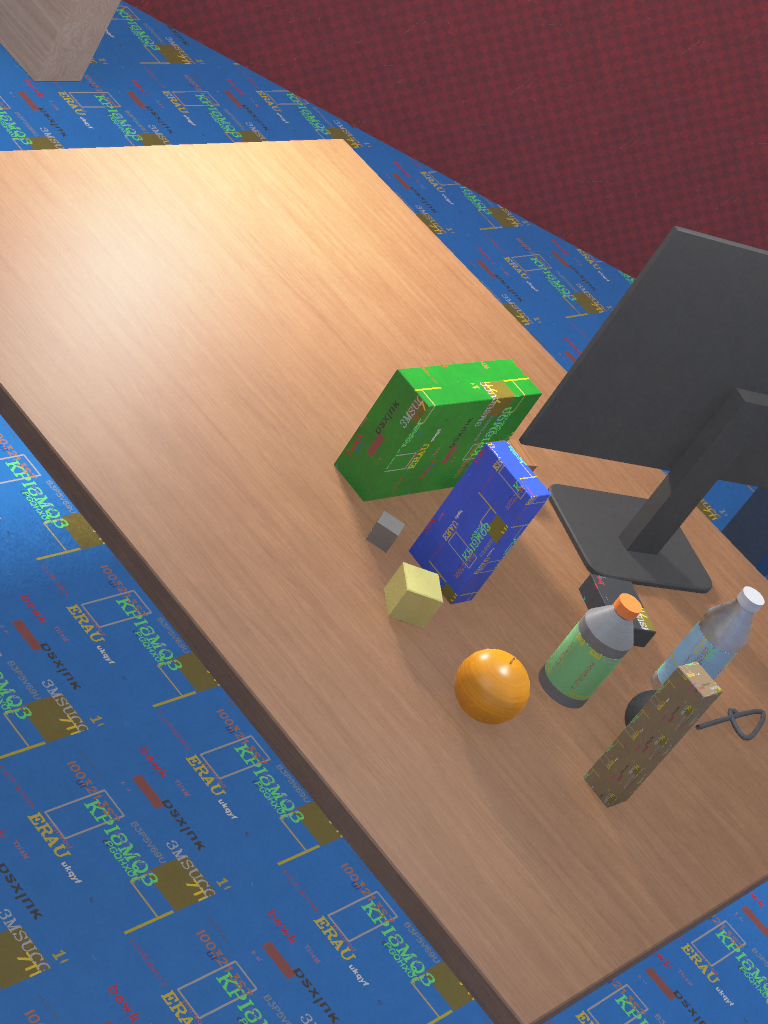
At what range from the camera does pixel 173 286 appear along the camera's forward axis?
8.584 feet

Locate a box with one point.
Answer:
(479, 521)

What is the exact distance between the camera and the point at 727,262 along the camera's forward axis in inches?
93.91

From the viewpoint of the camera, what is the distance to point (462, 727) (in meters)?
2.26

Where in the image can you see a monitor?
(666,406)

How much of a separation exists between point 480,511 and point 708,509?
2305mm

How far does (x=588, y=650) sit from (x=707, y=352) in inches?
16.37

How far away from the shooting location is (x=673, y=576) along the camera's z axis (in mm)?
2702

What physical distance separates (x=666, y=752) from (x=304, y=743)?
1.381 feet

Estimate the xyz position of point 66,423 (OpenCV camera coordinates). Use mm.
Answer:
(-355, -99, 2294)

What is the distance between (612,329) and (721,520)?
88.55 inches

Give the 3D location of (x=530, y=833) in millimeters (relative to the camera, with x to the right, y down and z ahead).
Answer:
(156, 342, 2183)

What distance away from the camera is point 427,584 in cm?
233.5

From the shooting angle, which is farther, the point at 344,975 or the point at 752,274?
the point at 344,975

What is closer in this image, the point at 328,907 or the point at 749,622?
the point at 749,622

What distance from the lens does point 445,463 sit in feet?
8.33

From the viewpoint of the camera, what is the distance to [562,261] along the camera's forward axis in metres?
5.15

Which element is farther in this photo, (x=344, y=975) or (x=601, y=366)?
(x=344, y=975)

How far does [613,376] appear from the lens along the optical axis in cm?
246.4
